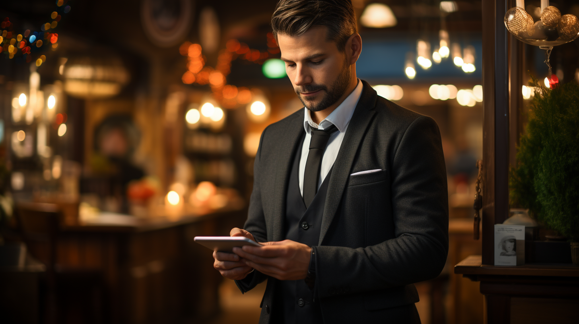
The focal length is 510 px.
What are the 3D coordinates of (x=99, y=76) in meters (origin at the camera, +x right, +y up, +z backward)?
(-1.83, 0.82, -4.87)

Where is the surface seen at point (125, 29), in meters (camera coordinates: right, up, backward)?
(-1.99, 1.60, -6.14)

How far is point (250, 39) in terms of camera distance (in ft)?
31.9

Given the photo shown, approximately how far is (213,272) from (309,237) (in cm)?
437

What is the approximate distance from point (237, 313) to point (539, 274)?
4.24 metres

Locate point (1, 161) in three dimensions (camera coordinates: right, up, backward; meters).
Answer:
(-1.82, 0.00, -3.21)

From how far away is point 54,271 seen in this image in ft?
11.7

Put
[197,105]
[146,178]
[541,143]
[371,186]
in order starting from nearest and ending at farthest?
[371,186], [541,143], [146,178], [197,105]

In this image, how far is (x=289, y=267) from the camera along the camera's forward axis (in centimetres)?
129

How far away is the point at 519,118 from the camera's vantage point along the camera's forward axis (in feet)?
7.84

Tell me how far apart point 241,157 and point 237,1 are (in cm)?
432

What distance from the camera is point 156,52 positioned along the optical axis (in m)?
6.55

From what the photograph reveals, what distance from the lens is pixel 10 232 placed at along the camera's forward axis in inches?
153

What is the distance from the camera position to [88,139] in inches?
299

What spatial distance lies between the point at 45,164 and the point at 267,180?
4.52 meters

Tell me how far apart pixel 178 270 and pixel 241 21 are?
3.65 metres

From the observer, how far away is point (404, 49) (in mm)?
9180

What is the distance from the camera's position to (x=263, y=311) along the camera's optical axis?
5.22 feet

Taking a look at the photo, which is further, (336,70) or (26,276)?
(26,276)

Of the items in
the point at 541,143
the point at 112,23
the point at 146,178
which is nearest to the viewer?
the point at 541,143

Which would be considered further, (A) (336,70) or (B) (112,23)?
(B) (112,23)

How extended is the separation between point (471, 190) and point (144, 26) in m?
5.80

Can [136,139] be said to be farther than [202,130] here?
No
